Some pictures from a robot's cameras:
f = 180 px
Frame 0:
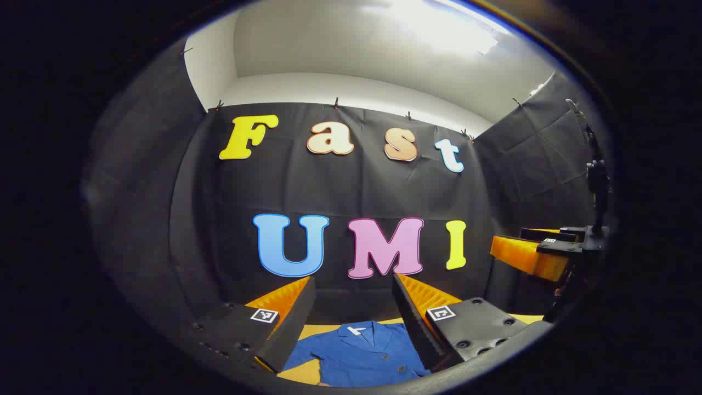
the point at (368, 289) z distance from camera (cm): 70
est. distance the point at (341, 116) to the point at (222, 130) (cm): 72
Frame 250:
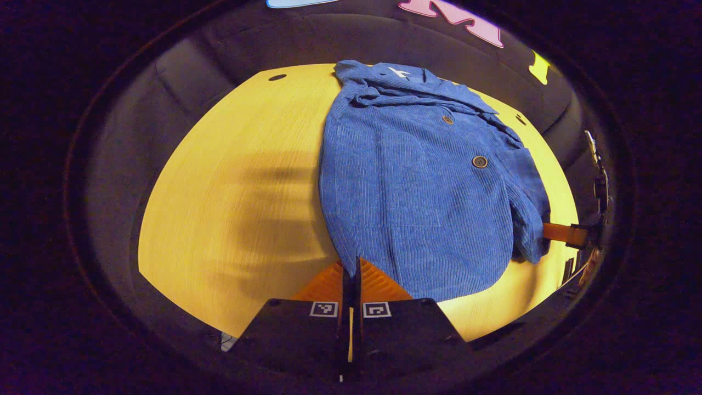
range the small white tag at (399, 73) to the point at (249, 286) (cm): 62
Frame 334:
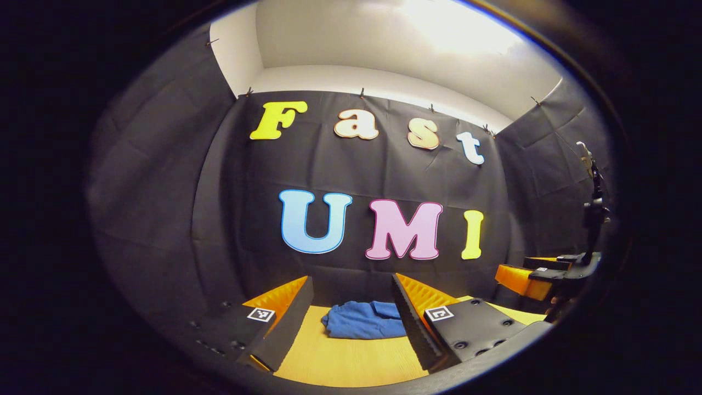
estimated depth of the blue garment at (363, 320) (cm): 54
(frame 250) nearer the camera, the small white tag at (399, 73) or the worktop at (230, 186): worktop
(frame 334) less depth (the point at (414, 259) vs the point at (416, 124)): point at (414, 259)
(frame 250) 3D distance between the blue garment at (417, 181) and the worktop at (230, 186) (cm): 24
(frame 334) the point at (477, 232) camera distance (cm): 76
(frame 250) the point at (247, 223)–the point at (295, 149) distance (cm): 12
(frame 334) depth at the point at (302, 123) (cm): 81
